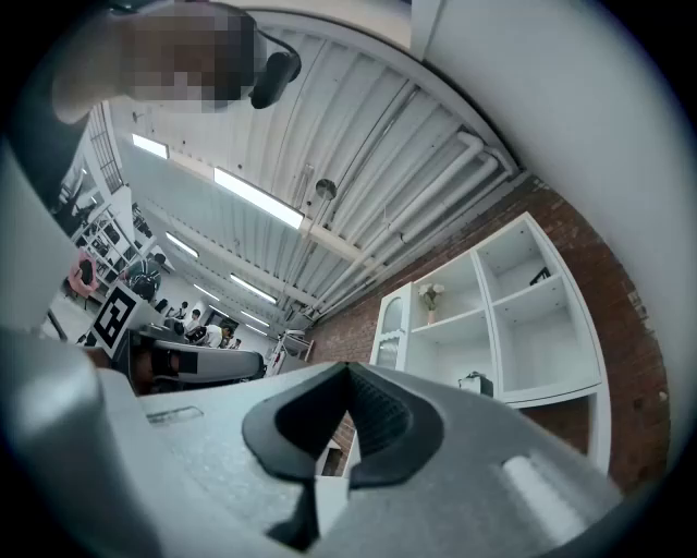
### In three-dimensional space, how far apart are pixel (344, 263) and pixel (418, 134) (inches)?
85.6 in.

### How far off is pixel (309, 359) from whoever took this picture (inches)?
144.7 in.

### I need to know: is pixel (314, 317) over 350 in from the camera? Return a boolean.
False

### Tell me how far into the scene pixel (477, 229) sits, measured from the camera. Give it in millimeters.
1190 mm.

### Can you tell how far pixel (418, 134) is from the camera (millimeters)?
1189 mm.

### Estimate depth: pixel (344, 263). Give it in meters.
2.919 m.

